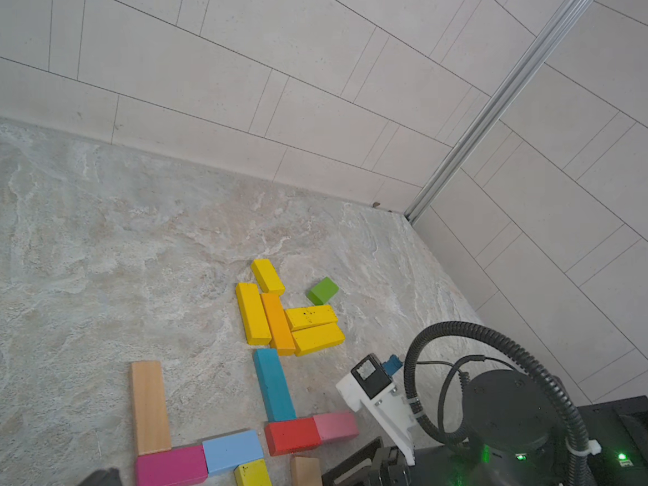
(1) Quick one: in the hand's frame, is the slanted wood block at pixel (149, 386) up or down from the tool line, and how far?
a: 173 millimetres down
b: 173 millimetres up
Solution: a
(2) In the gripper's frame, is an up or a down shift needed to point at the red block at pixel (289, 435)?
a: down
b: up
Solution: a
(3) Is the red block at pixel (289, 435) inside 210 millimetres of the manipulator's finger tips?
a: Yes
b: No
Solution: b
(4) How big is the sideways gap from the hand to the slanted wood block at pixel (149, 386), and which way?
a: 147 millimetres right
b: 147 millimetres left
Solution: b
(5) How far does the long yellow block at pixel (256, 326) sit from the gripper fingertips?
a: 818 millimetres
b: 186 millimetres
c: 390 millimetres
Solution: c
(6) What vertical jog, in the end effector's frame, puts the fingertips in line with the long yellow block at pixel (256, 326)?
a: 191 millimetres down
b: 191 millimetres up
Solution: a
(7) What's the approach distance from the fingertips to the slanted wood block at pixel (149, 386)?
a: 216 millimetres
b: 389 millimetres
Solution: a
